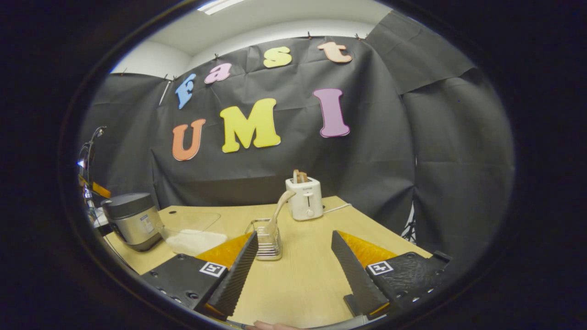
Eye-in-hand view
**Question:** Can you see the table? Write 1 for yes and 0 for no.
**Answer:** 1

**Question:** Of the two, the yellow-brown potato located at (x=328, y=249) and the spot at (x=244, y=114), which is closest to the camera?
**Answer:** No yellow-brown potato in this image

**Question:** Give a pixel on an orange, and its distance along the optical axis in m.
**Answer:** Can't see any orange

